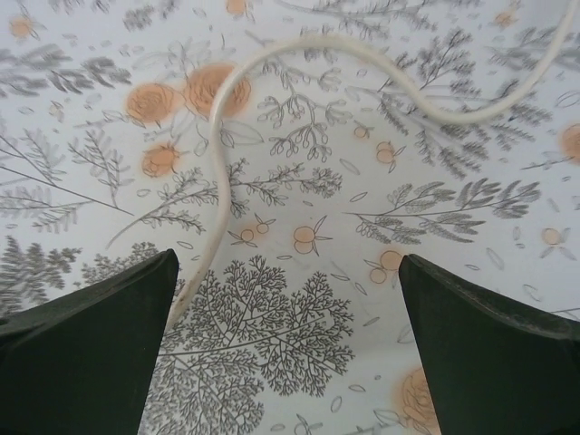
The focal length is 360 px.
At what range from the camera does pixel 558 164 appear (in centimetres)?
20.6

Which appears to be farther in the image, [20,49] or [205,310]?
[20,49]

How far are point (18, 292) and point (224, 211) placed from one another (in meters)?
0.11

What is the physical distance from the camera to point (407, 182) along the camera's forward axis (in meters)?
0.20

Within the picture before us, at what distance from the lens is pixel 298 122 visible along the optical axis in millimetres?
211

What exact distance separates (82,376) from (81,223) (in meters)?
0.13

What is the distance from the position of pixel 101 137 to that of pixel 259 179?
0.10 m

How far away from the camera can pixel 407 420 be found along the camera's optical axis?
0.546ft

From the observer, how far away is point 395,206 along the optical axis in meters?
0.20

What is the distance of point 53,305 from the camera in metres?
0.09

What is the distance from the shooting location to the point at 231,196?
0.647ft

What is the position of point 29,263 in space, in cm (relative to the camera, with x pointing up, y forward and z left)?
(-2.5, 18.5, 13.8)

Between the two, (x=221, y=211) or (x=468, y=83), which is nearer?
(x=221, y=211)

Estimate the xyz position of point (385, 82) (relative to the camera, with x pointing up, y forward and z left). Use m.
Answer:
(0.083, 0.220, -0.058)

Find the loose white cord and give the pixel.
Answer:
[217, 164]

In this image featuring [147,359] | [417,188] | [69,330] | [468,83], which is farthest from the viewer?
[468,83]

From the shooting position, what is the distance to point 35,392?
69 millimetres

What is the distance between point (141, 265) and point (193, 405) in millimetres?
85
